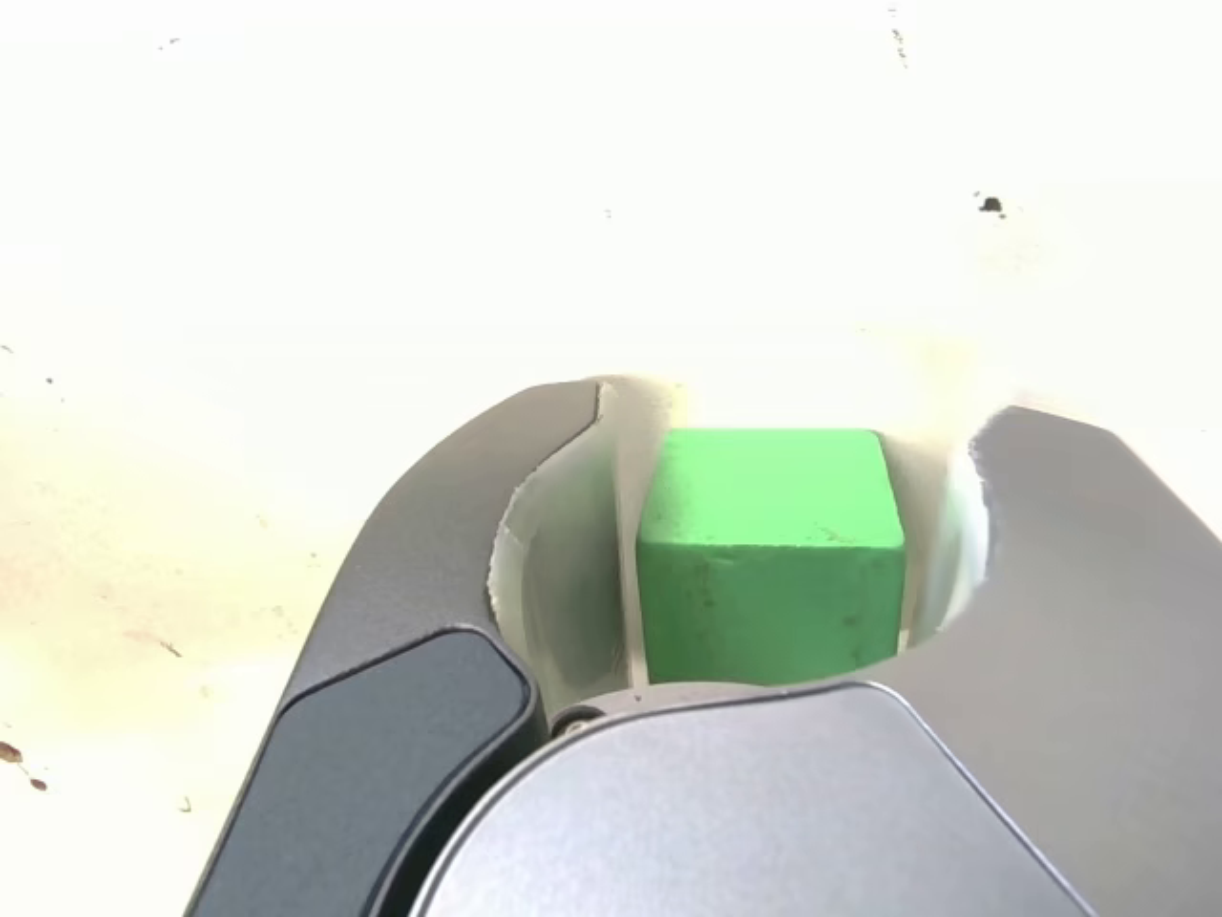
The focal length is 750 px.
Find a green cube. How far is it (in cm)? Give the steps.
Position in the image: (774, 572)
Opposite edges: (638, 556), (904, 556)
Span in pixels = 904 - 638 = 266 px
Physical span ≈ 3.9 cm
Distance = focal length * physical span / span in pixels = 750 * 3.9 / 266 = 11.0 cm
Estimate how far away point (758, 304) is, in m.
0.133
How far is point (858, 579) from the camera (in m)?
0.110
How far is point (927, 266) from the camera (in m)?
0.125
